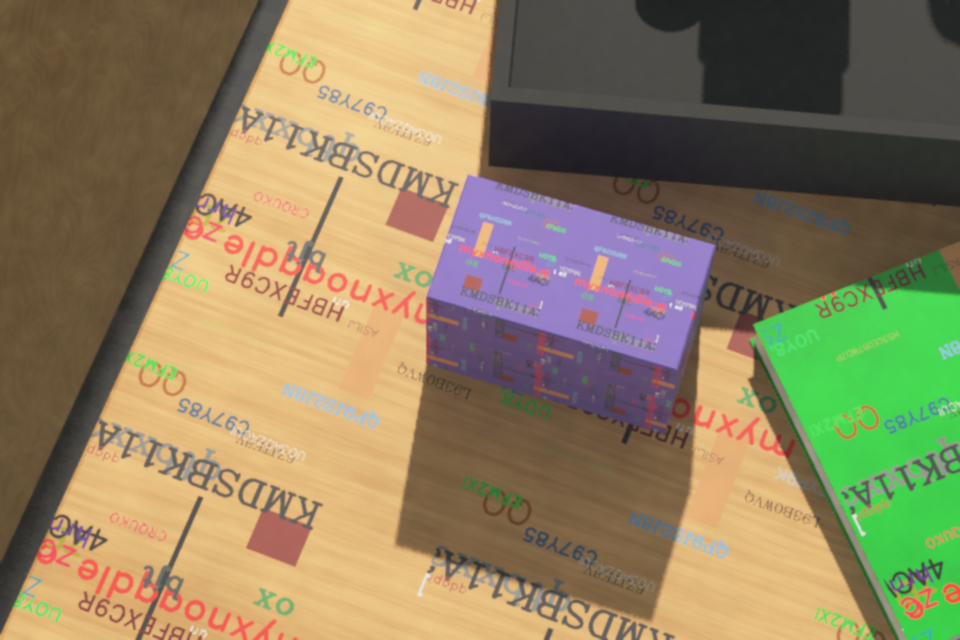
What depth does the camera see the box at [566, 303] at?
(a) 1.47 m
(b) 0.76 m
a
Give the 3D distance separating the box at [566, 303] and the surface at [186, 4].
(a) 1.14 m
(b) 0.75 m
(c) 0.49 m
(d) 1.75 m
b
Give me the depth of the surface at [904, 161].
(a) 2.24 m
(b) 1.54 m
b
